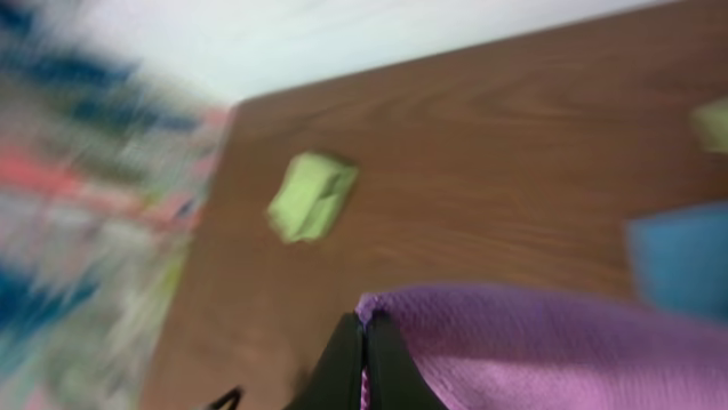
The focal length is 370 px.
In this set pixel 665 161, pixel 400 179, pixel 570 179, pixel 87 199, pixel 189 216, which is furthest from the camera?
pixel 189 216

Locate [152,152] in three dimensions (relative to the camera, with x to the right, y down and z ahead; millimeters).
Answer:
(-600, -149, 1039)

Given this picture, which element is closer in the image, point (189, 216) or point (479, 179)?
point (479, 179)

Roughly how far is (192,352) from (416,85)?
0.711 meters

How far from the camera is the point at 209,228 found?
89.6cm

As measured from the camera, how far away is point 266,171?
819 mm

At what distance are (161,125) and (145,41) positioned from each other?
24.8cm

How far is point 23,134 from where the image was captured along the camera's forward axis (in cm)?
87.2

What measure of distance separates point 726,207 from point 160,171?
117.2 centimetres

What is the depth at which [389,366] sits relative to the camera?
0.214 feet

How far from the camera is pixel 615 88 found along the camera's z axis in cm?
43.0

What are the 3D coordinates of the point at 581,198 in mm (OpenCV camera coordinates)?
(245, -8, 418)

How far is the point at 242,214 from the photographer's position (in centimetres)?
82.6

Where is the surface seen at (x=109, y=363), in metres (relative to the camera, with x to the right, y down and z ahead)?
(-0.718, 0.448, 1.027)

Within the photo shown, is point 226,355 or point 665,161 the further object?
point 226,355

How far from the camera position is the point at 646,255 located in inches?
14.43

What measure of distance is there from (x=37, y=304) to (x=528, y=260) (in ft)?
3.762

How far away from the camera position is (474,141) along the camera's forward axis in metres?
0.523

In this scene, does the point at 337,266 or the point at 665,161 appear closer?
the point at 665,161

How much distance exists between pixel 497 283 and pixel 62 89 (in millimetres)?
1089

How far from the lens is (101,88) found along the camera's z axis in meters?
0.951

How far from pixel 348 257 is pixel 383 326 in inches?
20.61

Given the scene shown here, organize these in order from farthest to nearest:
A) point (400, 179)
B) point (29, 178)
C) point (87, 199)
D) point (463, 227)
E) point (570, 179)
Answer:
point (87, 199), point (29, 178), point (400, 179), point (463, 227), point (570, 179)
